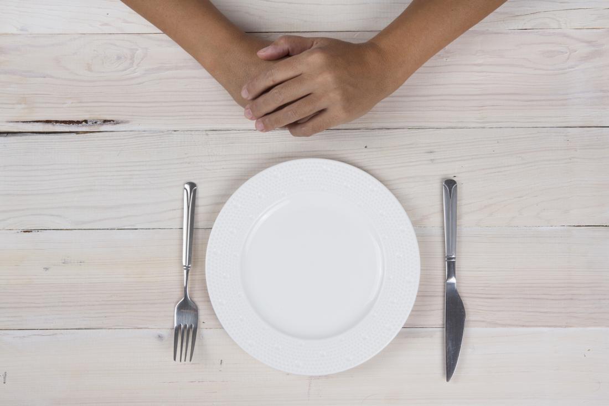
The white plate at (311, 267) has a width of 24.7 centimetres.
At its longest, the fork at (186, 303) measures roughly 21.2 centimetres.
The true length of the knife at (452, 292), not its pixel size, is 23.2 centimetres.
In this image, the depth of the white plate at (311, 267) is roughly 71.3 centimetres.
